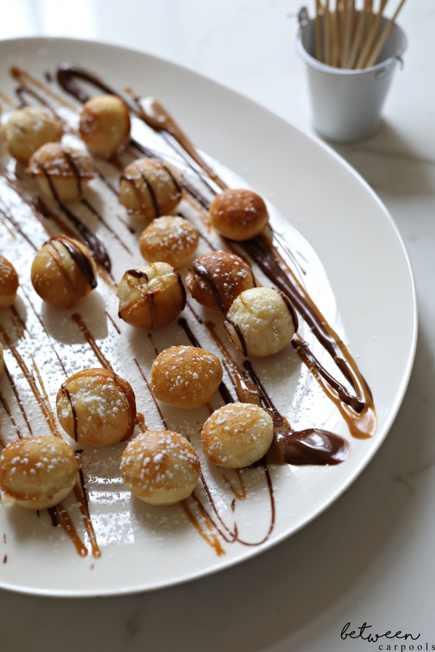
Input: So how long's the bucket rim @ (x=347, y=70) (metres)? No need to be exact.
Output: That's around 0.07 m.
Input: Would you mind estimating how wide the round fried dough ball @ (x=160, y=466) is (metres)? No need to be exact.
Output: Somewhere near 0.04 m.
Input: Can you tell me whether the bucket rim @ (x=347, y=70) or the round fried dough ball @ (x=160, y=466) is closer to the camera?
Output: The nearer one is the round fried dough ball.
